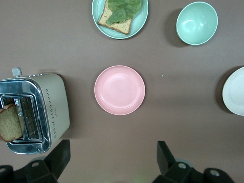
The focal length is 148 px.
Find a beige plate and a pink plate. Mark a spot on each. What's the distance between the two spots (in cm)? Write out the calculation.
Beige plate: pixel (234, 91), depth ≈ 55.7 cm
Pink plate: pixel (119, 89), depth ≈ 59.8 cm
Gap across the image ≈ 43.8 cm
Depth gap = 59.8 - 55.7 = 4.1 cm
Distance = √(gap across the image² + depth gap²) = √(43.8² + 4.1²) = 44.0 cm
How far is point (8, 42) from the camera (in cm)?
57.7
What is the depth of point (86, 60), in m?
0.58
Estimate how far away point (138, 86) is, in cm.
58.7
